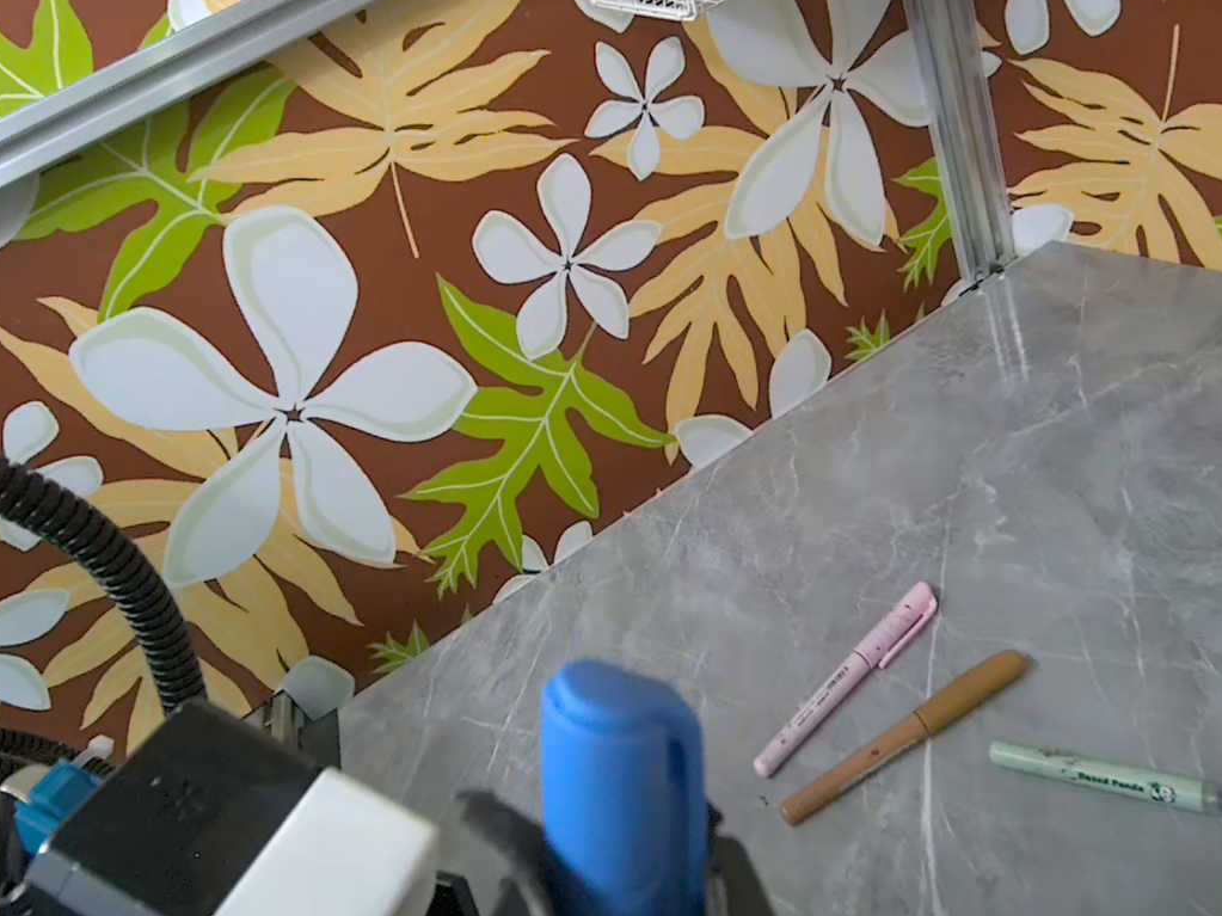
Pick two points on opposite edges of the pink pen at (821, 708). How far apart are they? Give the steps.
True size ≈ 13.6 cm
Opposite edges: (759, 774), (932, 592)
Apparent size = √((932 − 759)² + (774 − 592)²) = 251 px
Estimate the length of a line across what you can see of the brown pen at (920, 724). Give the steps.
True size ≈ 13.9 cm
Opposite edges: (784, 818), (1021, 655)
Apparent size = √((1021 − 784)² + (818 − 655)²) = 288 px
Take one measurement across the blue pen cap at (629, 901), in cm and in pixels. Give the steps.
True size ≈ 1.5 cm
Opposite edges: (554, 905), (701, 898)
Apparent size = √((701 − 554)² + (905 − 898)²) = 147 px
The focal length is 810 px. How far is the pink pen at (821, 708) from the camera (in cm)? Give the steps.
Depth = focal length × true size / apparent size = 810 × 13.6 / 251 = 43.9 cm
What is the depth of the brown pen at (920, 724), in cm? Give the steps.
Depth = focal length × true size / apparent size = 810 × 13.9 / 288 = 39.1 cm
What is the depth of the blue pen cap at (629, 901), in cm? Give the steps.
Depth = focal length × true size / apparent size = 810 × 1.5 / 147 = 8.3 cm
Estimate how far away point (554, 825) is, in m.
0.08
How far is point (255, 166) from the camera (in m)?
0.53
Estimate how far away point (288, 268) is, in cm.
56.0
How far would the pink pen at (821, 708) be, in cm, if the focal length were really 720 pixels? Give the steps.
Depth = focal length × true size / apparent size = 720 × 13.6 / 251 = 39.0 cm
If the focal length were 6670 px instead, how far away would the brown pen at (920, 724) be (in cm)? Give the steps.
Depth = focal length × true size / apparent size = 6670 × 13.9 / 288 = 321.9 cm
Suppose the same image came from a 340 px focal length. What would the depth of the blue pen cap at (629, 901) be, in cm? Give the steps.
Depth = focal length × true size / apparent size = 340 × 1.5 / 147 = 3.5 cm
